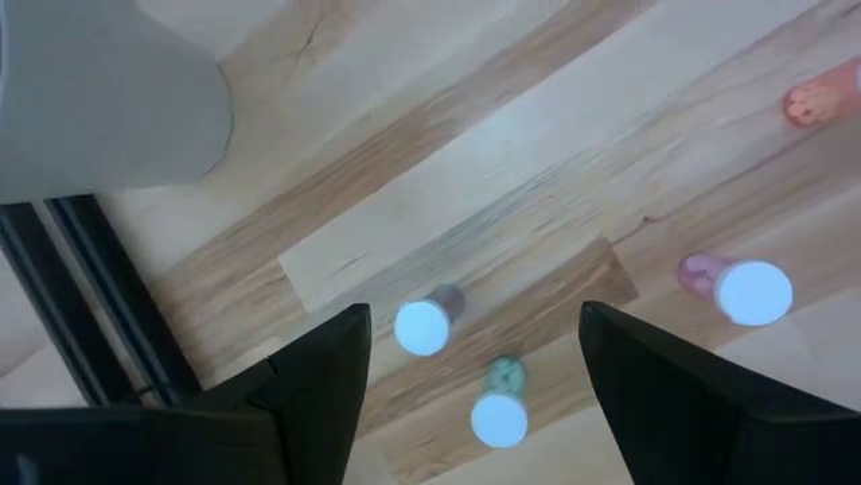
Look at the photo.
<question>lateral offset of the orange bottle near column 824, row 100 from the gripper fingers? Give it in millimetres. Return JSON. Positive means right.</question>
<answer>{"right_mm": 183}</answer>
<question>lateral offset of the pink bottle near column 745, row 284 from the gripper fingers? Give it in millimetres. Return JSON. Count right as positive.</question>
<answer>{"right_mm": 116}</answer>
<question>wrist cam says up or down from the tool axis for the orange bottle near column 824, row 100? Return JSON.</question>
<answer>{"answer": "up"}</answer>
